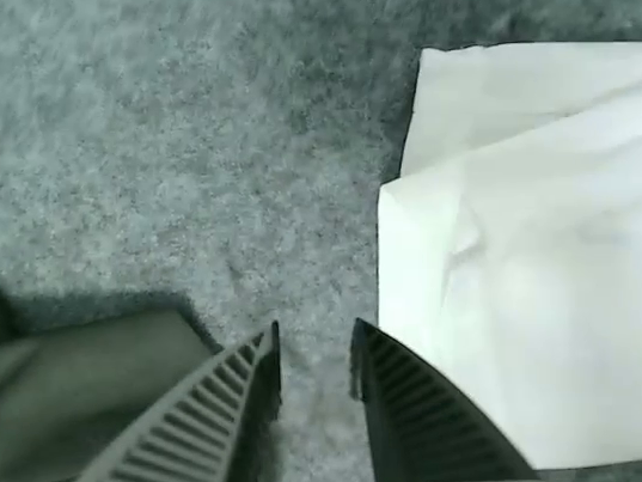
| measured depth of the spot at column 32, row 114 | 175 mm |
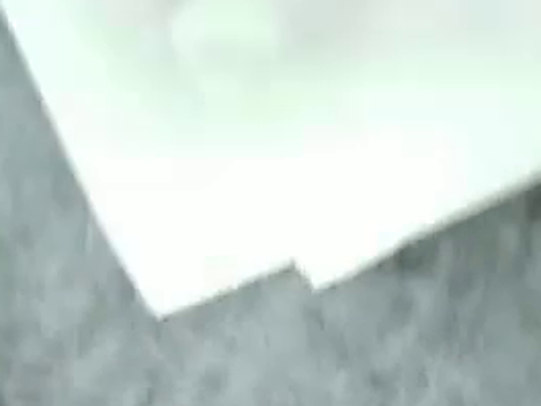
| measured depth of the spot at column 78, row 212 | 177 mm |
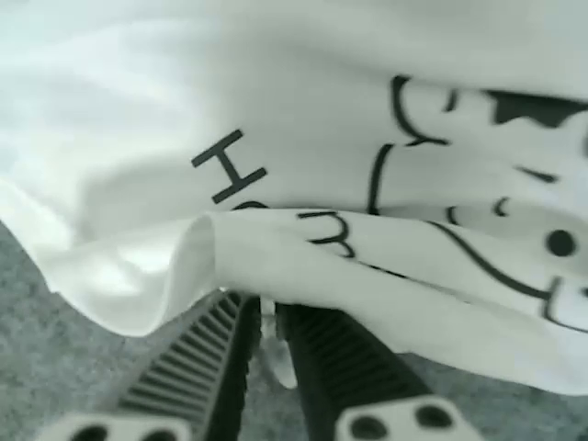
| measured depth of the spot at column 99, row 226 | 151 mm |
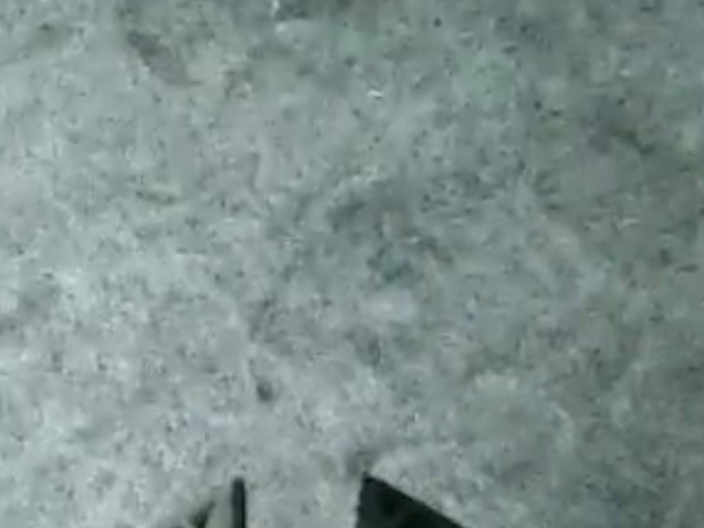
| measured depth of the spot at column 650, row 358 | 210 mm |
